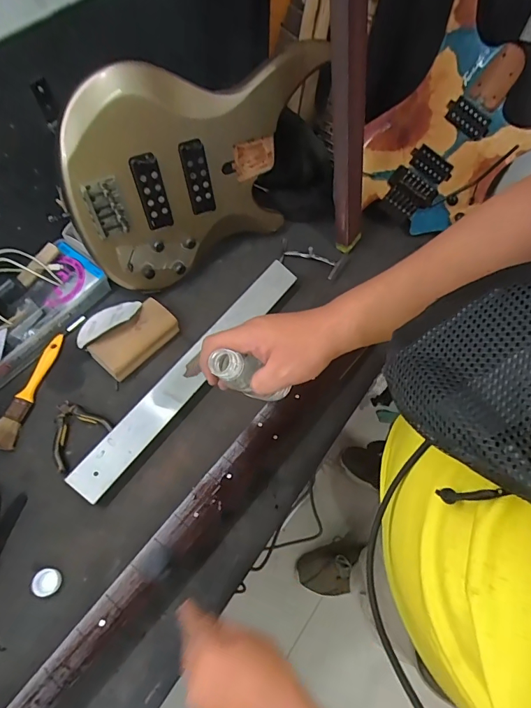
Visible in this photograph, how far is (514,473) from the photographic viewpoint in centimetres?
18.3

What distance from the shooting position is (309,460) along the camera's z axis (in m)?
0.616

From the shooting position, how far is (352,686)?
112.6 cm

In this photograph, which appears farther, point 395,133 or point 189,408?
point 395,133

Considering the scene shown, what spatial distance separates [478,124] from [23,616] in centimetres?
98.6

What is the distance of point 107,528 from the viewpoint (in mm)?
561

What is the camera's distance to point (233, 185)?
70.0 cm

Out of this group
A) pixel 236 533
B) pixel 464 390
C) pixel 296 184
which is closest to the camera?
pixel 464 390

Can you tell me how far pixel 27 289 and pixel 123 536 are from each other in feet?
1.383

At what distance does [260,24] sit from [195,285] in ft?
1.642

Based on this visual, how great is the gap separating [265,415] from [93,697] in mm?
389

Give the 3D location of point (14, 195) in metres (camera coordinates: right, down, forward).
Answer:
(-0.392, -0.247, 0.641)

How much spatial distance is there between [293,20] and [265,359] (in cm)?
70.8

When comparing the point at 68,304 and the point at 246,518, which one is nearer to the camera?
the point at 246,518

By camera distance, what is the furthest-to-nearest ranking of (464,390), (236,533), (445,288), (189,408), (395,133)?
(395,133)
(189,408)
(236,533)
(445,288)
(464,390)

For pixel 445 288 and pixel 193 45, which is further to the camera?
pixel 193 45

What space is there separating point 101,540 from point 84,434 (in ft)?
0.498

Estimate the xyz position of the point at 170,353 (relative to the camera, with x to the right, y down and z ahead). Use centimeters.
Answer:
(-15.8, -0.1, 68.4)

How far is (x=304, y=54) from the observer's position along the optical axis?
67.8 centimetres

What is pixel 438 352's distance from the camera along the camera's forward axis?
24.3 centimetres

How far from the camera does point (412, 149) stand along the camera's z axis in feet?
2.378

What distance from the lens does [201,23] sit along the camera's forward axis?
708 mm

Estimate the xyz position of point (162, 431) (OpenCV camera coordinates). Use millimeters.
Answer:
(-155, 116, 618)
